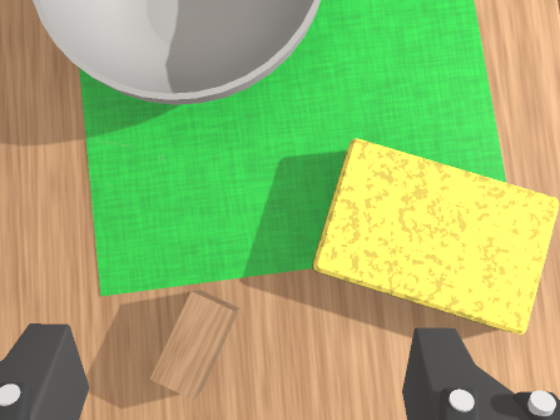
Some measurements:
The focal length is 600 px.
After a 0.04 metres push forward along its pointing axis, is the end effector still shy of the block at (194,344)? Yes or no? yes
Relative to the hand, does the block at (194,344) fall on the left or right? left
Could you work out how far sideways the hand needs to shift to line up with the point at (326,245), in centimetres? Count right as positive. 2.9
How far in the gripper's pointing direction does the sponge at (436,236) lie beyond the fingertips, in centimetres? 13.8
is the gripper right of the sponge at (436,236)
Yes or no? no
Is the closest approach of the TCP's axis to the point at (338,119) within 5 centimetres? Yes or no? no
